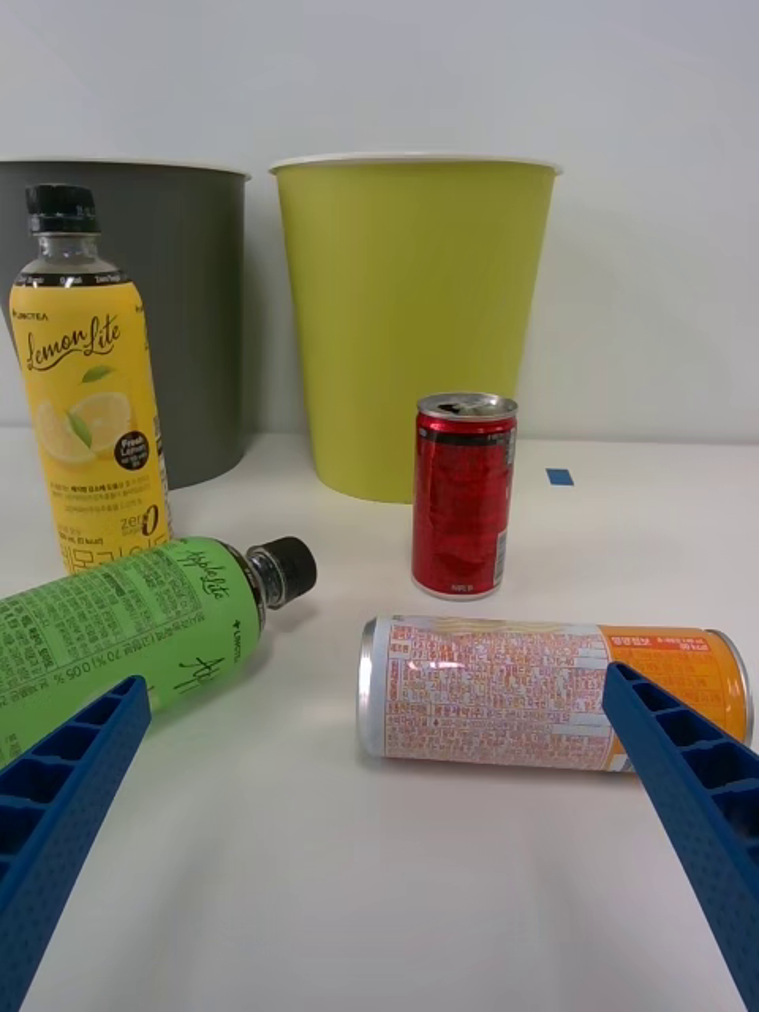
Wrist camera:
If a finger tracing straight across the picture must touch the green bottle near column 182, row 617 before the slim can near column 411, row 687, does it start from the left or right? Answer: left
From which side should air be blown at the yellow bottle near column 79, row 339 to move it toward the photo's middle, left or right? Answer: left
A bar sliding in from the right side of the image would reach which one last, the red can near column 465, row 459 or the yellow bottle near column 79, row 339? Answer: the yellow bottle
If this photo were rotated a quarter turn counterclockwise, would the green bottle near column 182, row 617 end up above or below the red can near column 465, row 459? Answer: below
